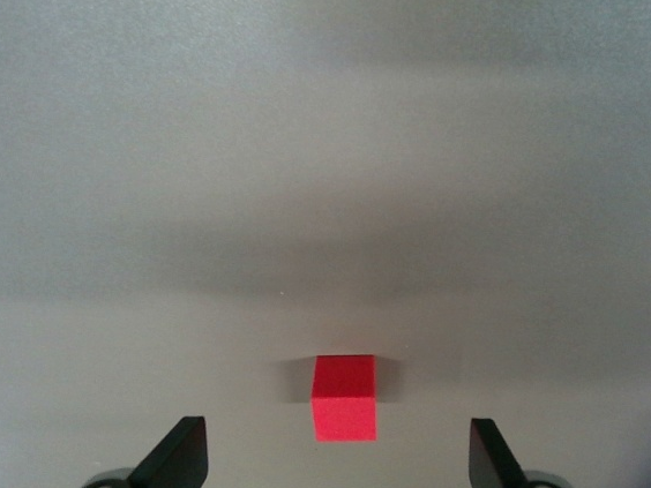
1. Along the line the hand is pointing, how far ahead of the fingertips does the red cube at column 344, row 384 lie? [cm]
7.8 cm more.
